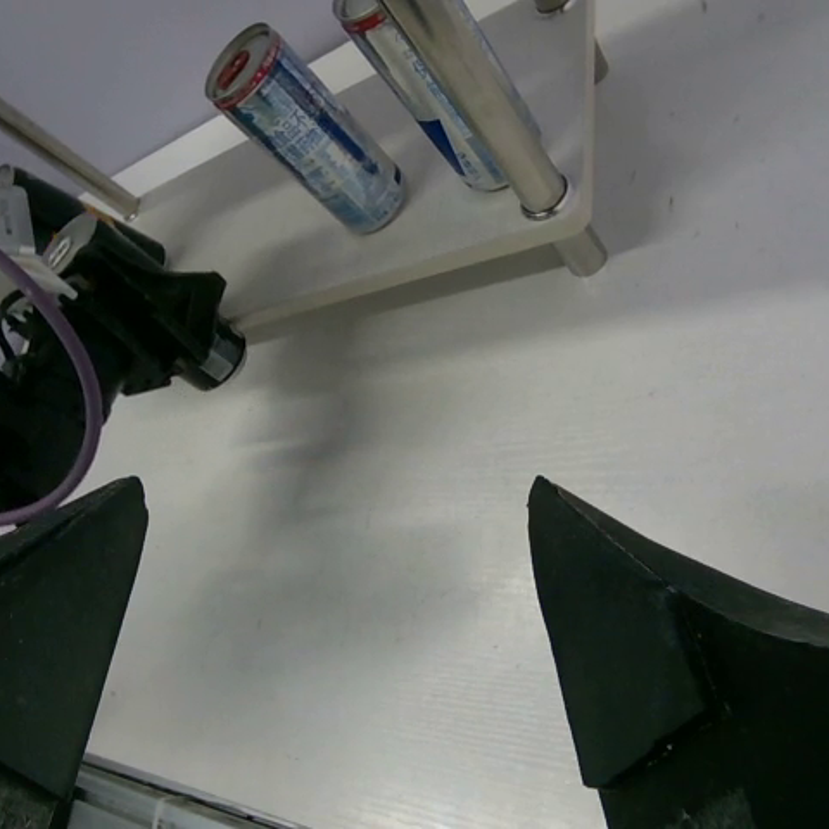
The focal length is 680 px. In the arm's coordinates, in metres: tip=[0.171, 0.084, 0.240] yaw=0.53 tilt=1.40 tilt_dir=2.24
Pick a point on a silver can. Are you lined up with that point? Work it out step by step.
Silver can: pixel (261, 85)
Where the gripper would land if lowered vertically: (661, 634)
Gap right in the picture ≈ -0.103 m
Gap up in the picture ≈ 0.273 m
Picture right, in the arm's axes = (cos(yaw), sin(yaw)) = (cos(0.53), sin(0.53)) = (0.863, 0.506)
Picture up, in the arm's axes = (-sin(yaw), cos(yaw)) = (-0.506, 0.863)
Move = gap right · picture right + gap up · picture up = -0.103 · (0.863, 0.506) + 0.273 · (-0.506, 0.863) = (-0.227, 0.183) m
Goal = tip + move = (0.171, 0.084) + (-0.227, 0.183) = (-0.056, 0.267) m
Length of the move = √((-0.227)² + 0.183²) = 0.292 m
Lined up (within 0.02 m)? 0.292 ≥ 0.02, so no
